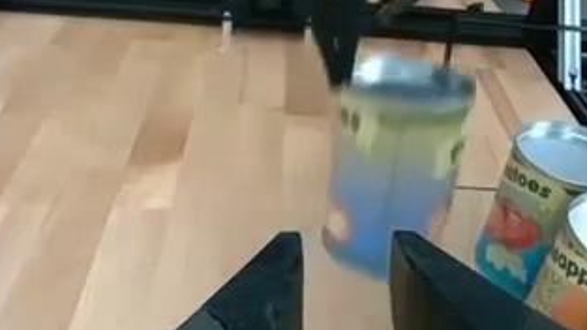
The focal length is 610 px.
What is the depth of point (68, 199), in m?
0.499
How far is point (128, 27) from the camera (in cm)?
77.0
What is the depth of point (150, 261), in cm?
45.2
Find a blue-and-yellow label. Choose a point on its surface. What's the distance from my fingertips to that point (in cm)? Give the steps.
Where the fingertips would meet: pixel (342, 255), depth ≈ 11.0 cm
Blue-and-yellow label: pixel (396, 165), depth ≈ 29.3 cm
Forward = object depth − fingertip depth = 29.3 − 11.0 = 18.3 cm
Right of the fingertips ≈ 4.3 cm
Down from the fingertips ≈ -1.1 cm
Total distance = √(forward² + right² + down²) = √(18.3² + 4.3² + (-1.1)²) = 18.8 cm
